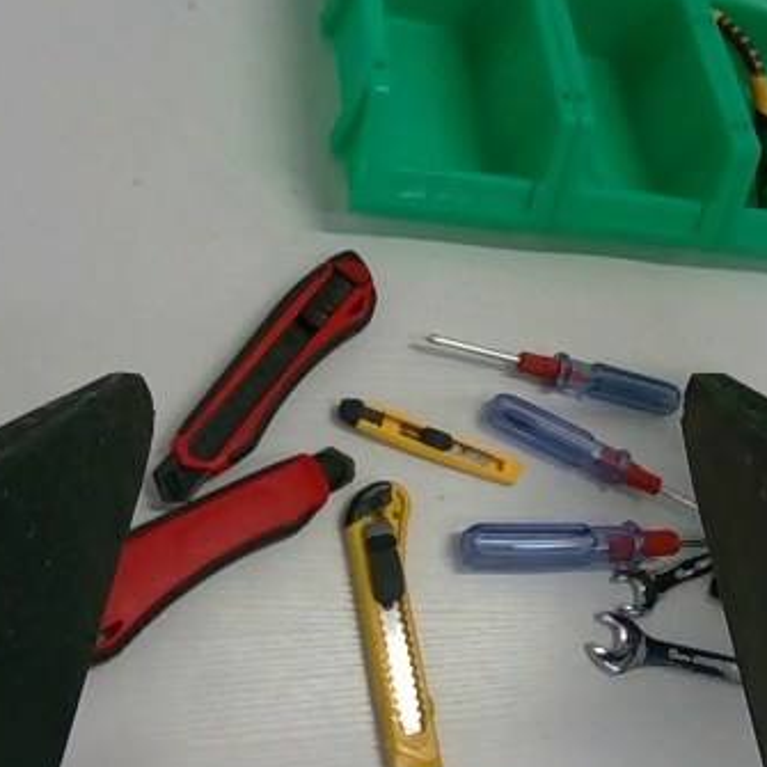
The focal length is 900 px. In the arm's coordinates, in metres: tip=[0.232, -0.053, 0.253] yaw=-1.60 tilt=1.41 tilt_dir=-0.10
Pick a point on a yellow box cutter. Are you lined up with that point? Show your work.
Yellow box cutter: at (376, 523)
Spot straight below the gripper: (185, 628)
Gap right in the image ~ 0.078 m
Gap up in the image ~ 0.048 m
Image right, in the arm's axes = (cos(yaw), sin(yaw)) = (cos(-1.60), sin(-1.60)) = (-0.029, -1.000)
Image up, in the arm's axes = (-sin(yaw), cos(yaw)) = (1.000, -0.029)
Move = gap right * image right + gap up * image up = 0.078 * (-0.029, -1.000) + 0.048 * (1.000, -0.029) = (0.046, -0.079) m
New position = tip + move = (0.232, -0.053) + (0.046, -0.079) = (0.278, -0.132) m
Length of the move = sqrt(0.046**2 + (-0.079)**2) = 0.091 m
Lined up (within 0.02 m)? 0.091 >= 0.02, so no
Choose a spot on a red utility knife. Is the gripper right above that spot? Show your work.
Red utility knife: at (330, 305)
Spot straight below the gripper: (185, 628)
Gap right in the image ~ 0.049 m
Gap up in the image ~ 0.153 m
Image right, in the arm's axes = (cos(yaw), sin(yaw)) = (cos(-1.60), sin(-1.60)) = (-0.029, -1.000)
Image up, in the arm's axes = (-sin(yaw), cos(yaw)) = (1.000, -0.029)
Move = gap right * image right + gap up * image up = 0.049 * (-0.029, -1.000) + 0.153 * (1.000, -0.029) = (0.152, -0.053) m
New position = tip + move = (0.232, -0.053) + (0.152, -0.053) = (0.384, -0.106) m
Length of the move = sqrt(0.152**2 + (-0.053)**2) = 0.161 m
Lined up (within 0.02 m)? 0.161 >= 0.02, so no
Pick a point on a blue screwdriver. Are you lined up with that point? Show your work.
Blue screwdriver: at (605, 383)
Spot straight below the gripper: (185, 628)
Gap right in the image ~ 0.210 m
Gap up in the image ~ 0.140 m
Image right, in the arm's axes = (cos(yaw), sin(yaw)) = (cos(-1.60), sin(-1.60)) = (-0.029, -1.000)
Image up, in the arm's axes = (-sin(yaw), cos(yaw)) = (1.000, -0.029)
Move = gap right * image right + gap up * image up = 0.210 * (-0.029, -1.000) + 0.140 * (1.000, -0.029) = (0.134, -0.214) m
New position = tip + move = (0.232, -0.053) + (0.134, -0.214) = (0.366, -0.267) m
Length of the move = sqrt(0.134**2 + (-0.214)**2) = 0.252 m
Lined up (within 0.02 m)? 0.252 >= 0.02, so no
